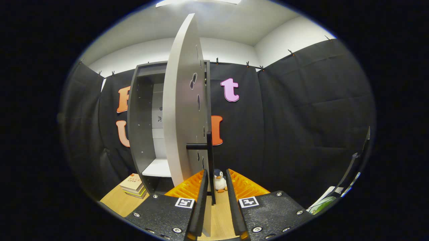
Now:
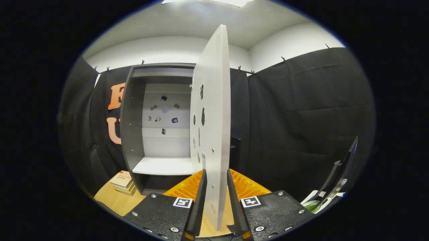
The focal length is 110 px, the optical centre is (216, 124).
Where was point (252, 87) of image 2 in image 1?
[263, 82]
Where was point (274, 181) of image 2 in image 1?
[291, 179]
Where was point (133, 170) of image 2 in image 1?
[143, 172]
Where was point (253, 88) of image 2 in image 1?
[264, 83]
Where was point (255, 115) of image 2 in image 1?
[269, 111]
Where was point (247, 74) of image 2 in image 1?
[256, 69]
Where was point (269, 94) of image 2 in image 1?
[281, 88]
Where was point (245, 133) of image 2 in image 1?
[259, 130]
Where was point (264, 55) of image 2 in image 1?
[270, 49]
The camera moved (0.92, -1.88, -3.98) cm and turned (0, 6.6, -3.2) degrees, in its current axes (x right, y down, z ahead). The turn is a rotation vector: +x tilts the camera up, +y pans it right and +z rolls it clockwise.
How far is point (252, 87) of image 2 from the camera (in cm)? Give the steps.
Match in image 1: (263, 82)
Lens distortion: too large to triangulate
Depth by eye ≈ 125.9 cm
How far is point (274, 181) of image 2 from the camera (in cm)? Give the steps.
Match in image 1: (291, 179)
Lens distortion: too large to triangulate
Depth by eye ≈ 86.6 cm
